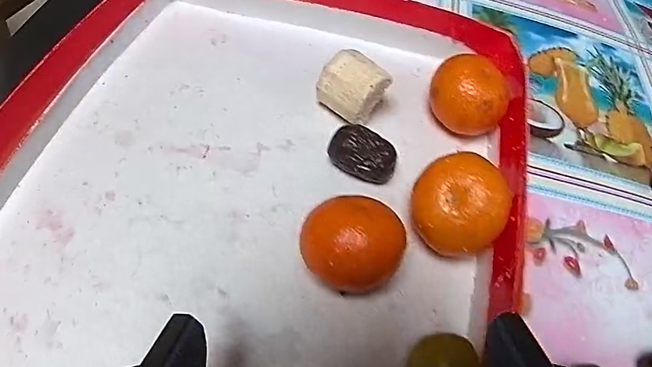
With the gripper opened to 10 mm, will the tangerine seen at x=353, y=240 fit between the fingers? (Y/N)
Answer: N
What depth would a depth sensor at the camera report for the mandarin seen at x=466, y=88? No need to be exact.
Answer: 194 mm
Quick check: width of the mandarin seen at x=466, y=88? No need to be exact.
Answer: 35 mm
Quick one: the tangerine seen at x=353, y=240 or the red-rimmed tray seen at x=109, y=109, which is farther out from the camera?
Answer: The red-rimmed tray
